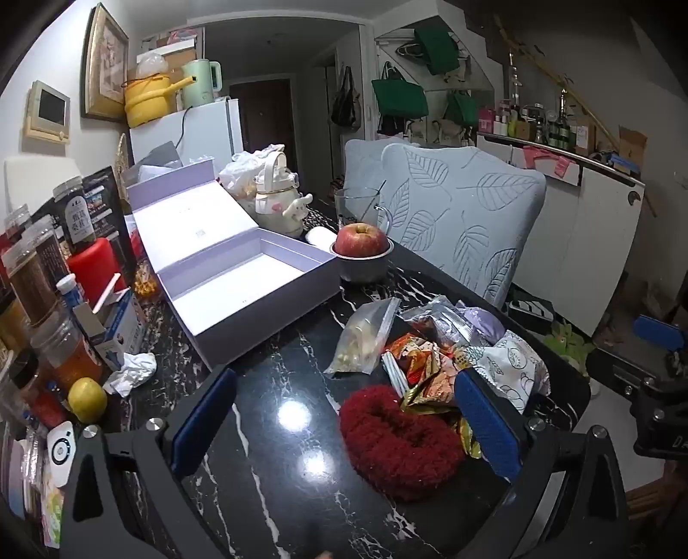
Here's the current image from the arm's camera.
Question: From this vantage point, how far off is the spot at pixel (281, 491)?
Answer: 0.164 m

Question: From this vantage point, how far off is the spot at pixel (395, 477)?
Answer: 0.142 m

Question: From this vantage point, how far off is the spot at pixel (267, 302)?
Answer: 0.297 m

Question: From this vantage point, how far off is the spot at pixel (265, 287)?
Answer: 0.409 m

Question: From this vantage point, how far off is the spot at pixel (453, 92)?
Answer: 1.783 m

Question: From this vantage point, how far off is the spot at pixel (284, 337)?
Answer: 0.317 m

